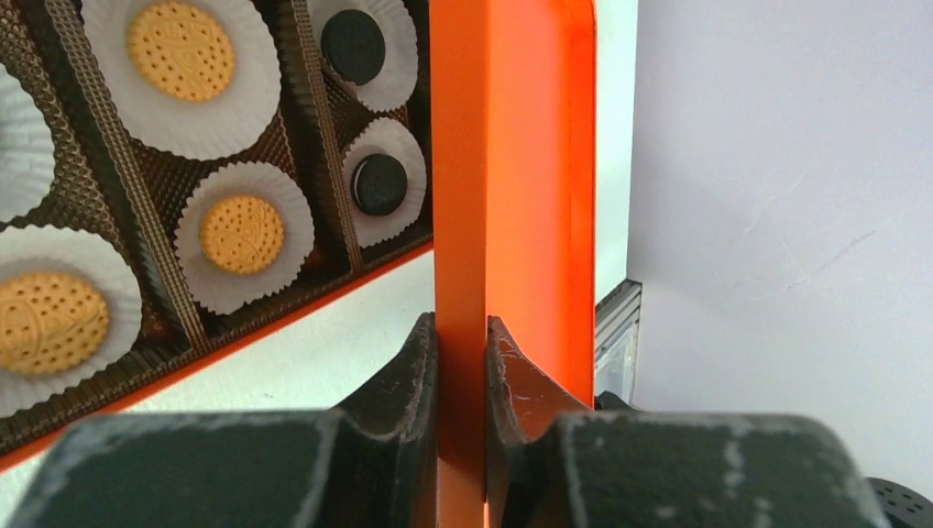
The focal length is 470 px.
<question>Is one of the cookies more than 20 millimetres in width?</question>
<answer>Yes.</answer>
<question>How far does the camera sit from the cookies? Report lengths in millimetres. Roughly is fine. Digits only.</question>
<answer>281</answer>
